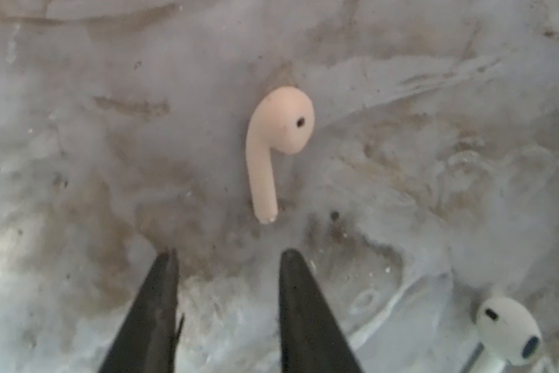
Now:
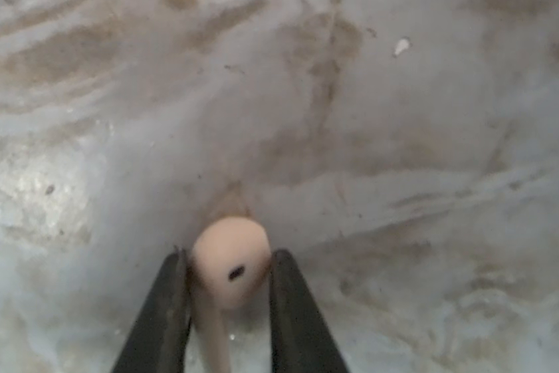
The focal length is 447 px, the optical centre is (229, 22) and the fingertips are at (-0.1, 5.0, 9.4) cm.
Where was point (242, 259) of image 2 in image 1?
[301, 113]
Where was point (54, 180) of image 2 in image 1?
[142, 57]
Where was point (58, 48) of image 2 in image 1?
out of view
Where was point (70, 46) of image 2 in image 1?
out of view
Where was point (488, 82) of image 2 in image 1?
out of view
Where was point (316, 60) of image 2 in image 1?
out of view
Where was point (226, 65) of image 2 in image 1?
out of view
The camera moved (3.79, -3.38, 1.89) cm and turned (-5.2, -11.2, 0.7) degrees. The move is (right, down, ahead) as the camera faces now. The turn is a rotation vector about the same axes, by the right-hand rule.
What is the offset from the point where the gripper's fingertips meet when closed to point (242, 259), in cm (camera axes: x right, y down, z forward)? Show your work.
Match in image 1: (301, 113)
Lens distortion: small
Corrected for the turn = (301, 113) rotated by (5.2, 11.2, -0.7) degrees = (394, 73)
Disparity in y = 73 − 259 = -186 px
Pixels from centre = 73 − 22 = 51 px
Depth = (focal length × move down − pixels from centre × move ahead) ÷ disparity = (447 × (-3.38) − 51 × 1.89) ÷ (-186) = (-1510.86 − 96.39) ÷ (-186) = -1607.25 ÷ (-186) = 8.6 cm
Right of the camera ≈ 0.2 cm
Down from the camera ≈ 4.3 cm
Offset = (right, down, depth) − fingertips = (0.2, 4.3, 8.6) − (-0.1, 5.0, 9.4) = (0.3, -0.7, -0.8) cm
Would closing now pinch that exact spot? maybe
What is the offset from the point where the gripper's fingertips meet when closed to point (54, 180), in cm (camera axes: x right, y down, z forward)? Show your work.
Match in image 1: (142, 57)
Lens distortion: small
Corrected for the turn = (142, 57) rotated by (5.2, 11.2, -0.7) degrees = (231, 16)
Disparity in x = 231 − 54 = 177 px
Pixels from centre = 231 − 229 = 2 px
Depth = (focal length × move right − pixels from centre × move ahead) ÷ disparity = (447 × 3.79 − 2 × 1.89) ÷ 177 = (1694.13 − 3.78) ÷ 177 = 1690.35 ÷ 177 = 9.5 cm
Right of the camera ≈ -3.7 cm
Down from the camera ≈ 3.2 cm
Offset = (right, down, depth) − fingertips = (-3.7, 3.2, 9.5) − (-0.1, 5.0, 9.4) = (-3.6, -1.8, 0.1) cm
Would closing now pinch that exact spot? maybe
